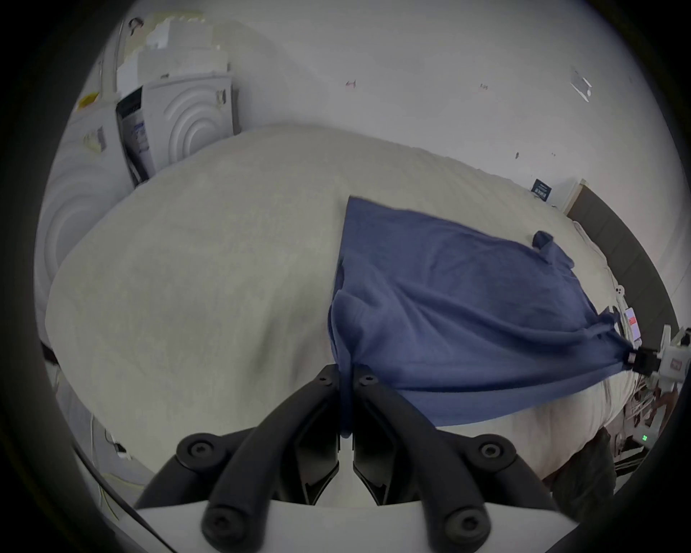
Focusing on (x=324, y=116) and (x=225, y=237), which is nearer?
(x=225, y=237)

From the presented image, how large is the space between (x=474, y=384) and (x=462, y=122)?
115.0 centimetres

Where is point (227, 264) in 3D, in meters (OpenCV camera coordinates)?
(-0.137, -0.015, 0.211)

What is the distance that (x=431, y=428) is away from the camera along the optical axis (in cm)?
5.3

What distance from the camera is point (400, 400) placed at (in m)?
0.072

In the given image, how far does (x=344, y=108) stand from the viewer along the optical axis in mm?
787

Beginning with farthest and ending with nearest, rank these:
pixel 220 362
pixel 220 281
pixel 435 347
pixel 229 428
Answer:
1. pixel 220 281
2. pixel 435 347
3. pixel 220 362
4. pixel 229 428

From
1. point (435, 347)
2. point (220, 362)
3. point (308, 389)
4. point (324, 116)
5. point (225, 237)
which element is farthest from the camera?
point (324, 116)

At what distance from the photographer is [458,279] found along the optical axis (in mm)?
232

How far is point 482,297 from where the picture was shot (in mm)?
218

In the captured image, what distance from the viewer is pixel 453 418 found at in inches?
5.09

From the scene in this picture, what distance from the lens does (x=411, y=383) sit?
0.150 m

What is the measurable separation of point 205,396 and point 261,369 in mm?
56

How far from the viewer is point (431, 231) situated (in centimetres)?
28.3

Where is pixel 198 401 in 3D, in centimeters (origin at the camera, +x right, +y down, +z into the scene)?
(-11.9, 10.1, 11.6)

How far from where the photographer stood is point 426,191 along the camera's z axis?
16.20 inches

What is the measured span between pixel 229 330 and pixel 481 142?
127.7 cm

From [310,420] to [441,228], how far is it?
0.311 metres

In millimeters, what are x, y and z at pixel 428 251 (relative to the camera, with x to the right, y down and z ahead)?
(107, -34, 253)

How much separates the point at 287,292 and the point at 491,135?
1243mm

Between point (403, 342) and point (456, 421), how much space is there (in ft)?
0.289

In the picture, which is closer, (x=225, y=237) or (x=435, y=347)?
(x=435, y=347)

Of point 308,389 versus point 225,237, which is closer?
point 308,389
